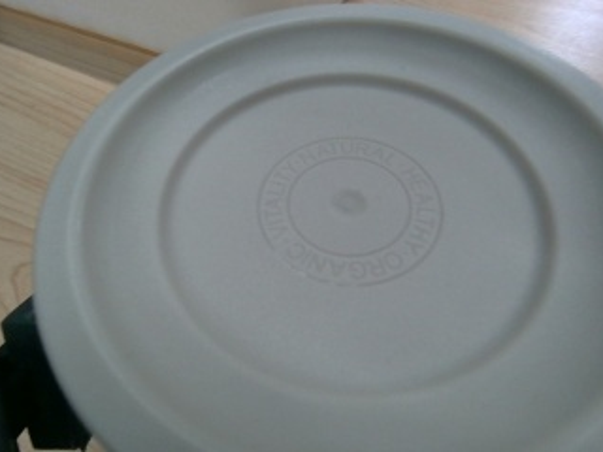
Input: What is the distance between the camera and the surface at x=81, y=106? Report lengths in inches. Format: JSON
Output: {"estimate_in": 7.6}
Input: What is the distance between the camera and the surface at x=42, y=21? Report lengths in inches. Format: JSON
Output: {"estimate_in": 9.3}
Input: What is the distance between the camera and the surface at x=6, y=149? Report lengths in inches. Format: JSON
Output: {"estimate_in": 7.0}
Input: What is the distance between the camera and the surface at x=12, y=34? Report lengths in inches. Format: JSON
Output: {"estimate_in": 9.1}
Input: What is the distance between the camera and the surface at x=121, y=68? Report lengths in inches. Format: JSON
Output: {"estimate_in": 8.2}
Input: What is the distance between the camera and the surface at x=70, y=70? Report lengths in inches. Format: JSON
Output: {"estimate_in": 8.2}
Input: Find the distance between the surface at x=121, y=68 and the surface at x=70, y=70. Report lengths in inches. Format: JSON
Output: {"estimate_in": 1.1}
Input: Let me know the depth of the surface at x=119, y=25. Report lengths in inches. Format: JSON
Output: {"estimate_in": 7.9}
